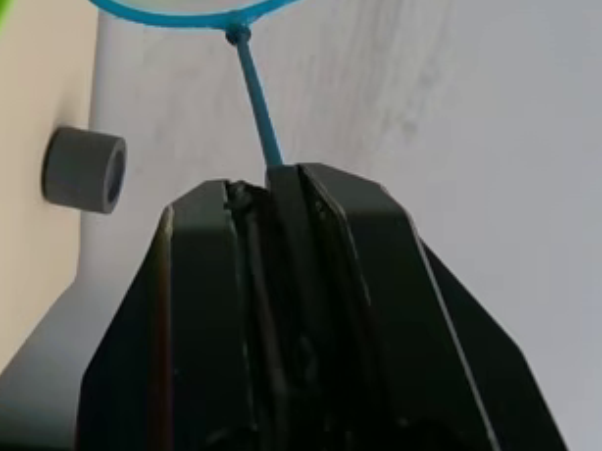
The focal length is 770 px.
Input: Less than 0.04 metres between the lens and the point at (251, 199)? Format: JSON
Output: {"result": false}
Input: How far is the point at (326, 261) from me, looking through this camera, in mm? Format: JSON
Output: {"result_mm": 73}
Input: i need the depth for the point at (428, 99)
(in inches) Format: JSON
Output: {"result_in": 27.9}
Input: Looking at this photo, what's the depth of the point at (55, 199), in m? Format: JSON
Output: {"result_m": 0.603}
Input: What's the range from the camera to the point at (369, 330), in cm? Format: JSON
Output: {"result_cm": 6.4}
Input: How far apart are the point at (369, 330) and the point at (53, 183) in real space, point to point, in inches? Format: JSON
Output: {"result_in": 22.5}
